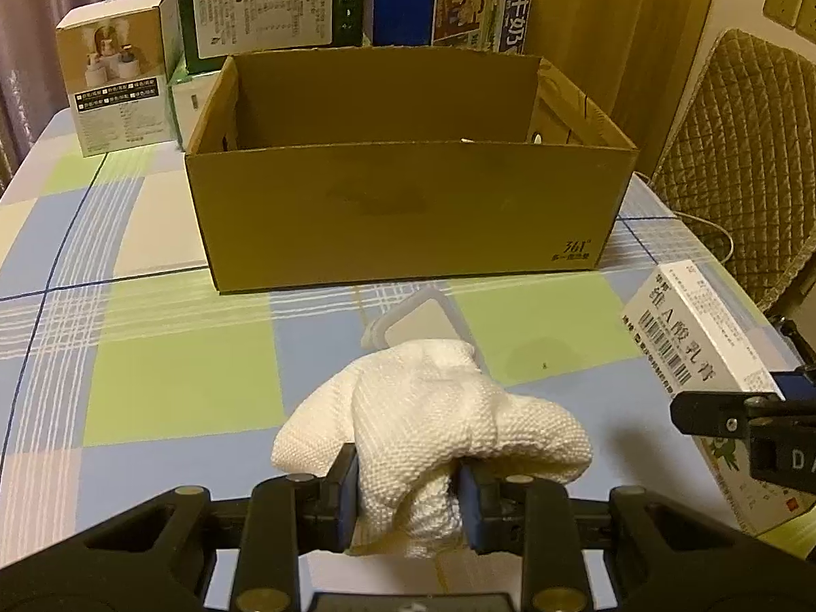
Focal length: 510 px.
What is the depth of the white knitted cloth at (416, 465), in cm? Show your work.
Physical span ≈ 5.7 cm
Edge pixels: (359, 530), (492, 380)
Span in the image = √((492 − 359)² + (530 − 380)²) = 200 px
Distance from the camera = focal length × physical span / span in the image = 510 × 5.7 / 200 = 14.5 cm
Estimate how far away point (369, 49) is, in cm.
44.7
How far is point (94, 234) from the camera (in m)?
0.425
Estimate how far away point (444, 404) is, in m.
0.137
